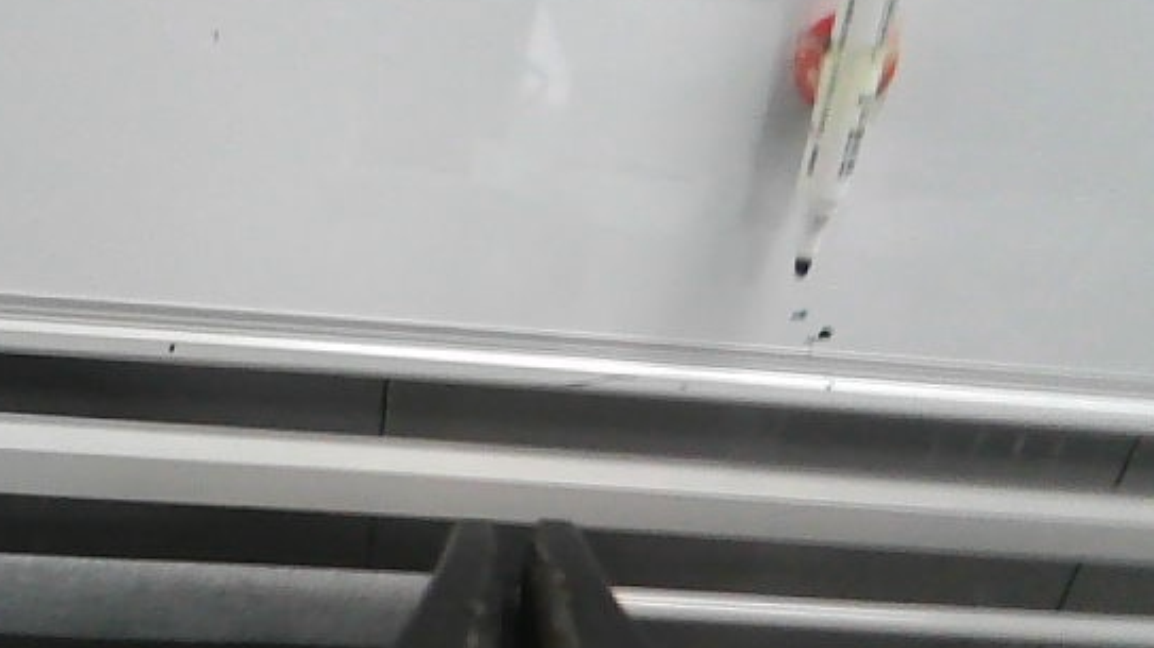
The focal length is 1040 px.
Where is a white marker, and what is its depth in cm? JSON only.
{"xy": [851, 71], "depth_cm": 28.3}
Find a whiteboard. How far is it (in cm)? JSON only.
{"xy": [421, 77], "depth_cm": 29.9}
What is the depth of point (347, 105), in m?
0.302
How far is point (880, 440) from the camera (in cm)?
37.5
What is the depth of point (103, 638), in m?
0.378
